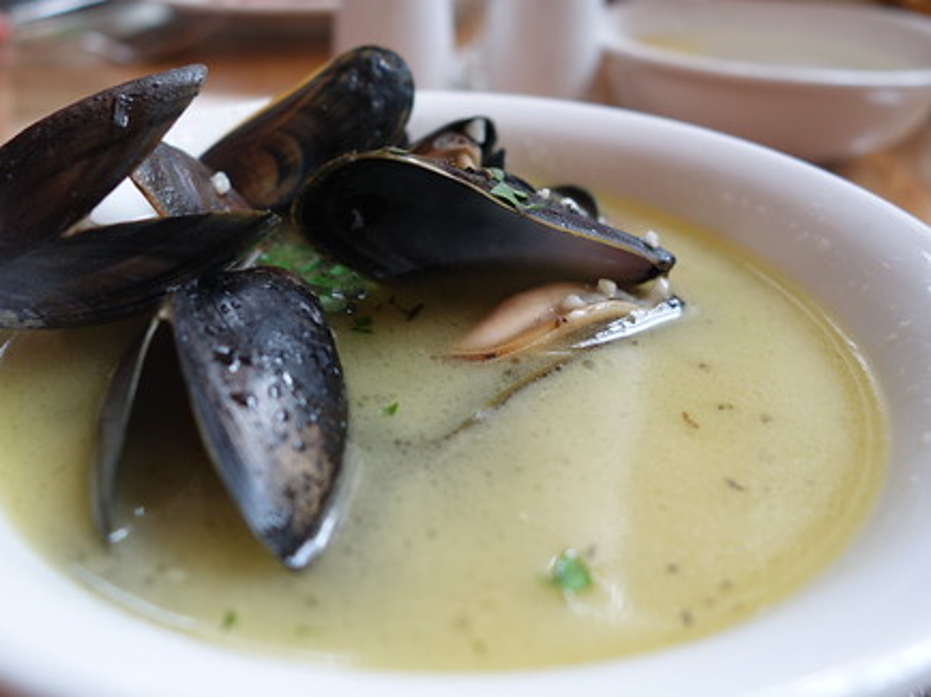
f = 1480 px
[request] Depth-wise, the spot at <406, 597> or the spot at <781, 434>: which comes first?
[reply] the spot at <406, 597>
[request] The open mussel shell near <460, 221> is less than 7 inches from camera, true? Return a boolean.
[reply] false
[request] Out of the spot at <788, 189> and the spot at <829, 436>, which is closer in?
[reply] the spot at <829, 436>
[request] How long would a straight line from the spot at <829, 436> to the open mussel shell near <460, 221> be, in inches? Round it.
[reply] 3 inches
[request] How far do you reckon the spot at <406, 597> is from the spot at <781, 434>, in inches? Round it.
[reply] 3 inches
